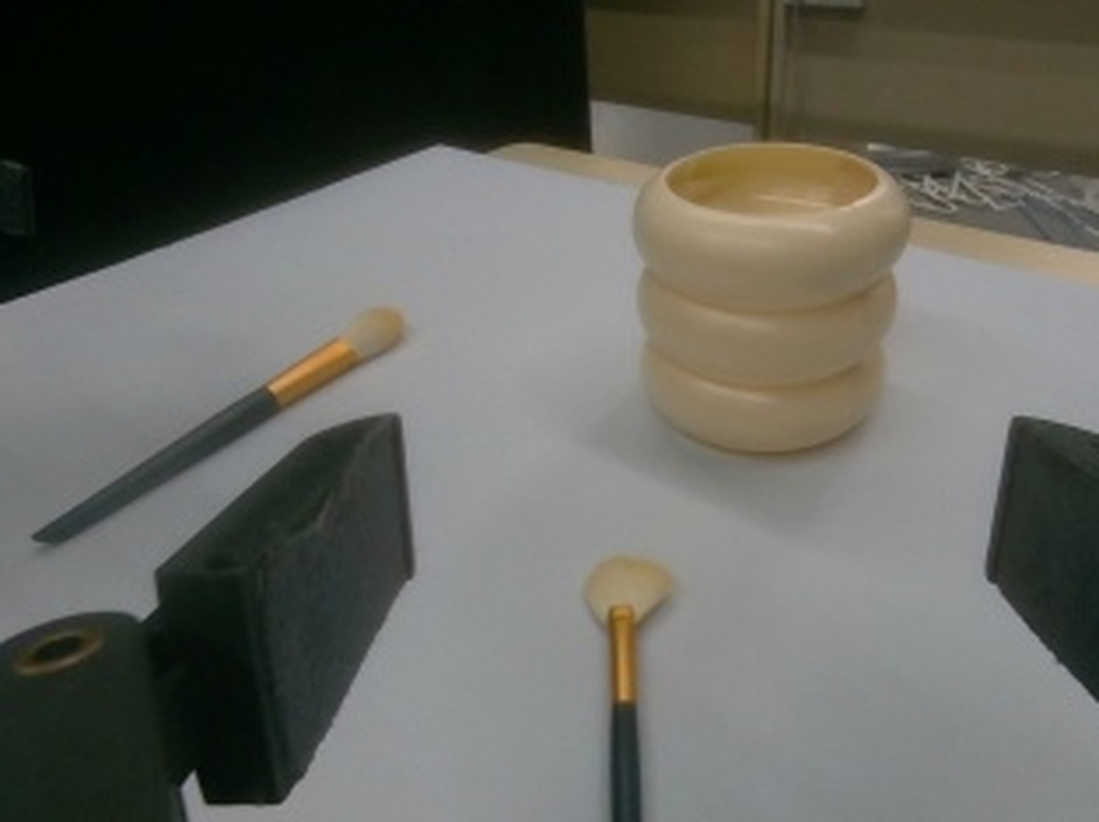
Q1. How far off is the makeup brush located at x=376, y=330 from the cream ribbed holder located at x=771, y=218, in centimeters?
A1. Just about 22.0 cm.

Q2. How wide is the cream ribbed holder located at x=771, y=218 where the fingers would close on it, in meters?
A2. Looks like 0.096 m.

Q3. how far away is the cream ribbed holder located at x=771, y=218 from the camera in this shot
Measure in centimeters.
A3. The camera is 25.4 cm from the cream ribbed holder located at x=771, y=218.

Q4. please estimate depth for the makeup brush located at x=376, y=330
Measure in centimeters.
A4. Around 38.5 cm.

